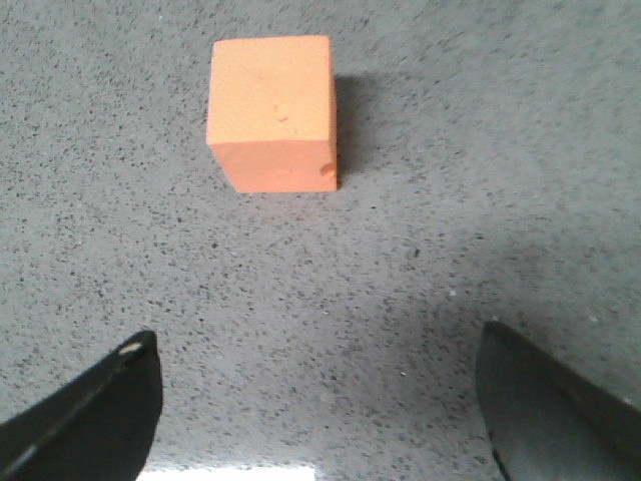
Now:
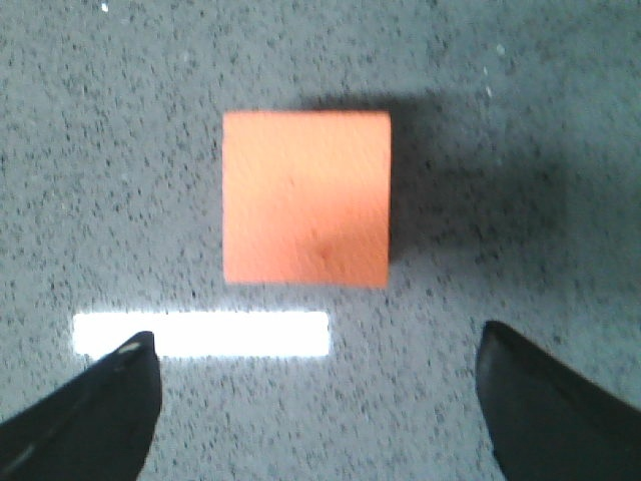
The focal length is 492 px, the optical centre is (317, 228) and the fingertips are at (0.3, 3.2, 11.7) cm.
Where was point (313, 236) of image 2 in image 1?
[275, 110]
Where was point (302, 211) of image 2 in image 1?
[267, 95]
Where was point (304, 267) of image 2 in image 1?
[267, 129]
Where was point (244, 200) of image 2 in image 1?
[225, 90]
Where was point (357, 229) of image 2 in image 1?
[306, 103]
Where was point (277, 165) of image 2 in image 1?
[250, 68]
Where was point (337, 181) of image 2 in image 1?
[292, 74]
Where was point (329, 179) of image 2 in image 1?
[286, 74]
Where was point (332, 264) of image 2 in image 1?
[288, 126]
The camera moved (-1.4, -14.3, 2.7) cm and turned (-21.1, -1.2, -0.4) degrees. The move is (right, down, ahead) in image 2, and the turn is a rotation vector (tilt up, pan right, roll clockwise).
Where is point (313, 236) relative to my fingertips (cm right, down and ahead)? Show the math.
In image 1: (275, 110)
Lens distortion: small
Corrected for the turn = (275, 110) rotated by (21.1, 1.2, 0.4) degrees = (281, -111)
Shift in y = -111 - 236 = -347 px
Pixels from centre = -111 - 228 = -339 px
Depth = (focal length * move down - pixels from centre * move ahead) / shift = (492 * (-14.3) - (-339) * 2.7) / (-347) = (-7035.6 - (-915.3)) / (-347) = -6120.3 / (-347) = 17.6 cm
Right of the camera = (x - centre x) * depth / focal length = (313 - 317) * 17.6 / 492 = -0.1 cm
Down from the camera = (y - centre y) * depth / focal length = (236 - 228) * 17.6 / 492 = 0.3 cm
From the fingertips = (right, down, depth) - fingertips = (-0.1, 0.3, 17.6) - (0.3, 3.2, 11.7) = (-0.4, -2.9, 5.9) cm
If I closed now, would that point be between the fingertips? no
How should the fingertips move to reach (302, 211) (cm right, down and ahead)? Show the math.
In image 1: (267, 95)
Lens distortion: small
Corrected for the turn = (267, 95) rotated by (21.1, 1.2, 0.4) degrees = (271, -132)
Shift in y = -132 - 211 = -343 px
Pixels from centre = -132 - 228 = -360 px
Depth = (focal length * move down - pixels from centre * move ahead) / shift = (492 * (-14.3) - (-360) * 2.7) / (-343) = (-7035.6 - (-972)) / (-343) = -6063.6 / (-343) = 17.7 cm
Right of the camera = (x - centre x) * depth / focal length = (302 - 317) * 17.7 / 492 = -0.5 cm
Down from the camera = (y - centre y) * depth / focal length = (211 - 228) * 17.7 / 492 = -0.6 cm
From the fingertips = (right, down, depth) - fingertips = (-0.5, -0.6, 17.7) - (0.3, 3.2, 11.7) = (-0.8, -3.8, 6.0) cm
If I closed now, would that point be between the fingertips? no
